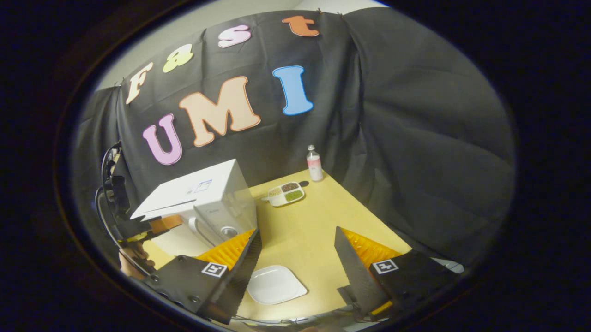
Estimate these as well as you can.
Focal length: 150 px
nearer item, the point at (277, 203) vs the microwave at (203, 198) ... microwave at (203, 198)
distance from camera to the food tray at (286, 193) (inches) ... 28
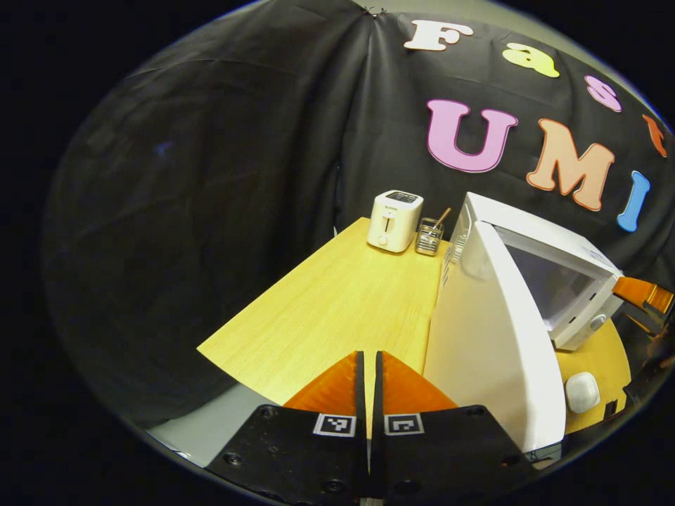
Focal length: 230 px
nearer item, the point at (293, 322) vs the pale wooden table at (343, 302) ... point at (293, 322)
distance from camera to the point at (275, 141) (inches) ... 23
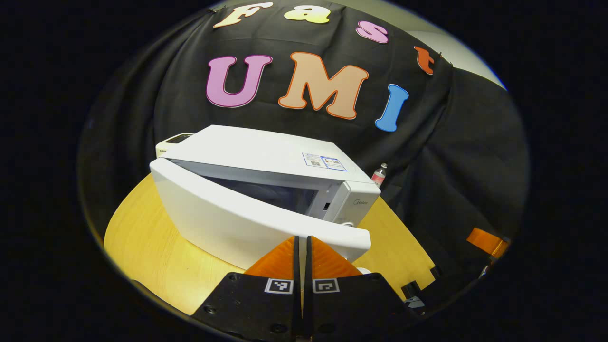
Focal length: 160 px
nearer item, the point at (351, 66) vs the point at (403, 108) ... point at (351, 66)
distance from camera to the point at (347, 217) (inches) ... 12
